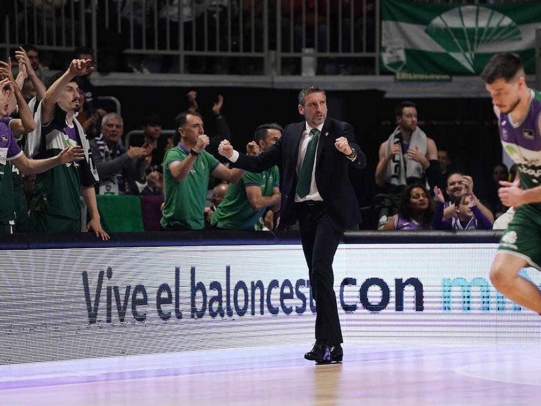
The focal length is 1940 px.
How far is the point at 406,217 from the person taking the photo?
18.2 m

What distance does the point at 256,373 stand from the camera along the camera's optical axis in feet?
43.1

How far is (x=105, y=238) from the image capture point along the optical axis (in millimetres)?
14270

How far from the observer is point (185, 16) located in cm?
2721

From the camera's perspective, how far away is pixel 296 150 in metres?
14.6

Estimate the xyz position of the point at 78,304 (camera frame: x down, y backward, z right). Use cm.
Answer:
(73, -1397, -138)

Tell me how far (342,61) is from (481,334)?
40.7 ft

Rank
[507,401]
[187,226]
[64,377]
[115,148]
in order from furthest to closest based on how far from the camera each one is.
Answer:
[115,148], [187,226], [64,377], [507,401]

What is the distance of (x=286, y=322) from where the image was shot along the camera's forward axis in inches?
634

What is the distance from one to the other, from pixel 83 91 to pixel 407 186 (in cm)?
456

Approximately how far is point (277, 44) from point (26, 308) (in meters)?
14.9

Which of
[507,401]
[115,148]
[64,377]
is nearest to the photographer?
[507,401]

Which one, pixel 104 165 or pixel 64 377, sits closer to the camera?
pixel 64 377

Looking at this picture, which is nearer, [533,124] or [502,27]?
[533,124]

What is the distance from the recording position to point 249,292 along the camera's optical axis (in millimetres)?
15702

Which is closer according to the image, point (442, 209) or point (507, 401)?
point (507, 401)

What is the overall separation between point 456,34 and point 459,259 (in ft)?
37.8

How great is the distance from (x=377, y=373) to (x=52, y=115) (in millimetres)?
3129

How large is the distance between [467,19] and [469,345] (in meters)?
12.2

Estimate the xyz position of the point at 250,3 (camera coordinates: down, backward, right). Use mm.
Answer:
(-2842, -27749, -289)

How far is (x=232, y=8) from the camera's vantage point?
2768 centimetres

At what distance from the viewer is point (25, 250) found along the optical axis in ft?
44.5

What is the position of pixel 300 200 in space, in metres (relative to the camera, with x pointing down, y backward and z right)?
(-0.02, -14.39, 0.22)
